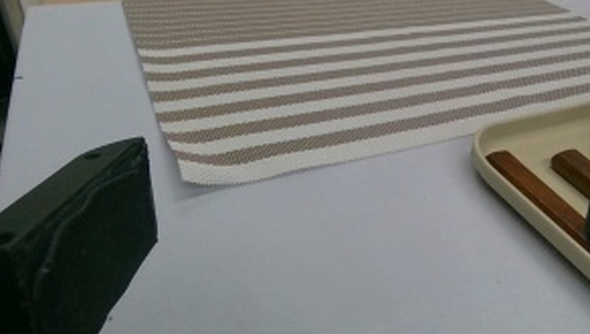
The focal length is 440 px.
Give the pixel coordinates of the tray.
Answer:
(542,169)

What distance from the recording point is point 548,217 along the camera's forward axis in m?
0.193

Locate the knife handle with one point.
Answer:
(530, 193)

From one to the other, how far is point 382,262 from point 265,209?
0.057 m

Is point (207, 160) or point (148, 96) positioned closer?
point (207, 160)

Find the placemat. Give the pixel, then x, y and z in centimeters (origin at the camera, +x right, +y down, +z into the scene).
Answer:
(370, 63), at (5.7, -7.7, 32.0)

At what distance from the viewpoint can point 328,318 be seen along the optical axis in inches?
6.41

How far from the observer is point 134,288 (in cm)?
16.9

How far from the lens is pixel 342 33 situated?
36.1 cm

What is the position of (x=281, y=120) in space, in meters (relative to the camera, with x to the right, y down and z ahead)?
(-0.007, -0.027, 0.256)

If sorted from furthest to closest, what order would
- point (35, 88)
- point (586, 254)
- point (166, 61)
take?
1. point (166, 61)
2. point (35, 88)
3. point (586, 254)

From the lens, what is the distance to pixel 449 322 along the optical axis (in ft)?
0.534

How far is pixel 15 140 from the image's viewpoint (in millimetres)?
229

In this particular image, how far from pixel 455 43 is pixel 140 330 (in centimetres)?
32.3

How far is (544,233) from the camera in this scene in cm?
18.7

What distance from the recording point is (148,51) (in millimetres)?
309

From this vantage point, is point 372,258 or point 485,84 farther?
point 485,84

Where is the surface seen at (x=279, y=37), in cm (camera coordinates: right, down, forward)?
(-1.2, -10.3, 34.5)

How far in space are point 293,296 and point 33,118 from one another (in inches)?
6.93

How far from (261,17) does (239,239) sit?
245mm
